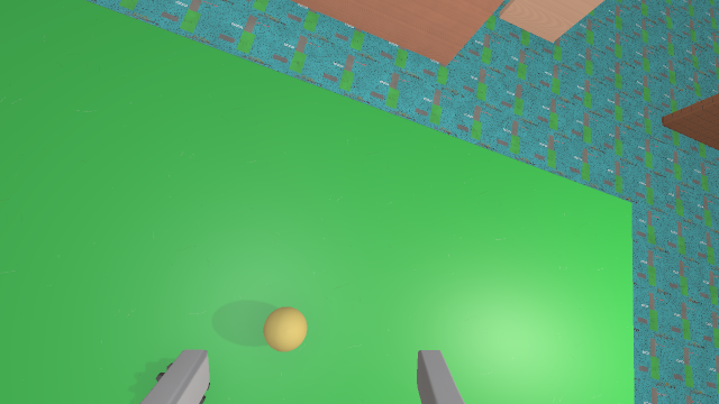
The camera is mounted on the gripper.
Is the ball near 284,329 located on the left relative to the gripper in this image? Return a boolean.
true

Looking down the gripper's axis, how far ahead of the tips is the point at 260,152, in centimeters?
Estimated 37.4 centimeters.

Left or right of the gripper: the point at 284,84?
It's left for the point at 284,84.

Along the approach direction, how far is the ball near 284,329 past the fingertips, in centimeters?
That'd be 25.1 centimeters.

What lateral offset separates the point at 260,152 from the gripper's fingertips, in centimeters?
Close to 10.5 centimeters to the left.

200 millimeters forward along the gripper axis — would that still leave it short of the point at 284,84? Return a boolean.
true

